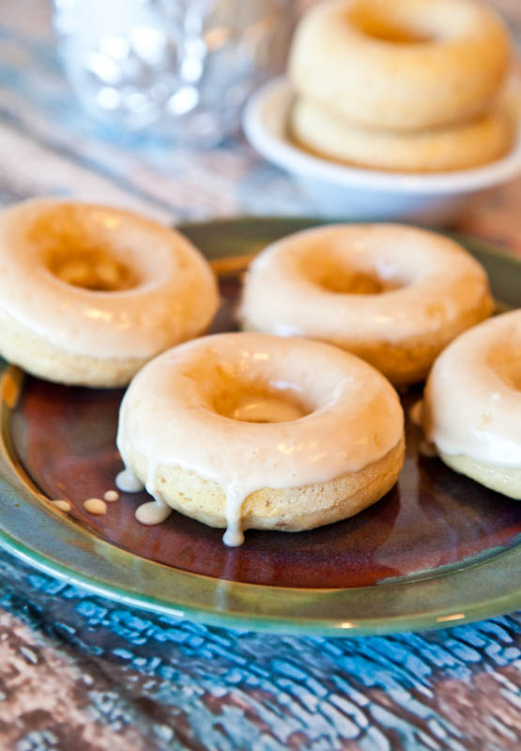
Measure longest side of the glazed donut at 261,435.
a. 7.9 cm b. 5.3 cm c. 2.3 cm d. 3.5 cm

a. 7.9 cm

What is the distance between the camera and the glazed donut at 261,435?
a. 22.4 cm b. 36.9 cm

b. 36.9 cm

